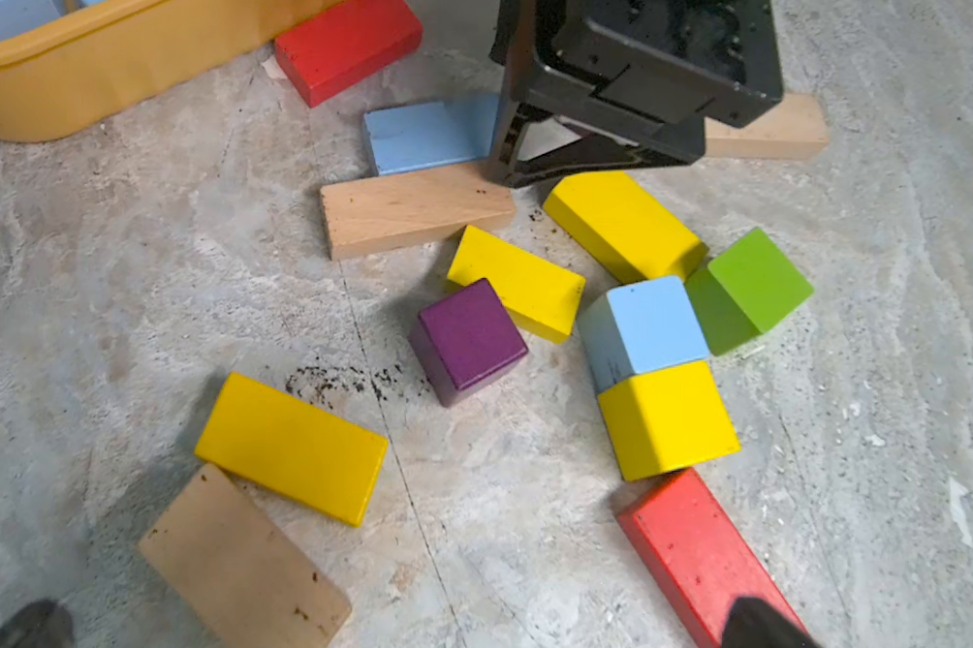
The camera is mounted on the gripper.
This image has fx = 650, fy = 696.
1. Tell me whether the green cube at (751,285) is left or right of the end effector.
right
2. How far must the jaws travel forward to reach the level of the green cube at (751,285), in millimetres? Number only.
145
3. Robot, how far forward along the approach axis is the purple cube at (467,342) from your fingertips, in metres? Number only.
0.12
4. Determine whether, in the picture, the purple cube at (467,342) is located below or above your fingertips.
Above
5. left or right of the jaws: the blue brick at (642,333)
right
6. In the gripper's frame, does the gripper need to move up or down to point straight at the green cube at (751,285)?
down
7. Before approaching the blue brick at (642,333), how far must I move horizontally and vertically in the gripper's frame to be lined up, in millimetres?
86 to the right / 39 down
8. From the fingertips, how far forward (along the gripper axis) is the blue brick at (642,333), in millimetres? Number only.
129
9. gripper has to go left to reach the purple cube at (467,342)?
Nope
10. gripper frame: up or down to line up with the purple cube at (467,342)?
down
